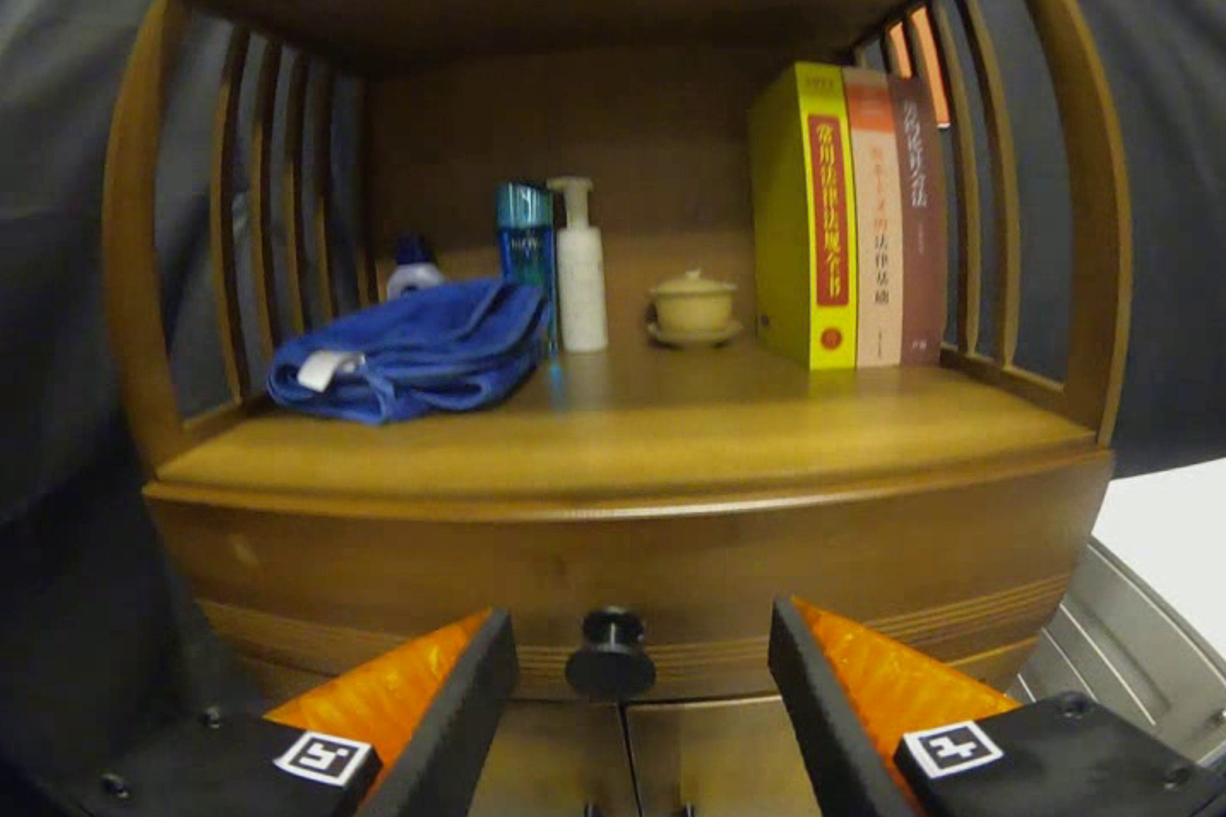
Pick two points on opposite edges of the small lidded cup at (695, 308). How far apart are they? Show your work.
Actual span: about 7.8 cm
Opposite edges: (648, 313), (733, 305)
Apparent span = sqrt((733 - 648)^2 + (313 - 305)^2) = 85 px
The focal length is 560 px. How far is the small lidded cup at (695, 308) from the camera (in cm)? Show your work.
Distance = focal length * actual span / apparent span = 560 * 7.8 / 85 = 51.4 cm
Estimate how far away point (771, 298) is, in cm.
51.3
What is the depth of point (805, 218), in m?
0.40
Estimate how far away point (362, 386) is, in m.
0.33
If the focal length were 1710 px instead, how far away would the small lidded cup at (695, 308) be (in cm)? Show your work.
Distance = focal length * actual span / apparent span = 1710 * 7.8 / 85 = 156.9 cm
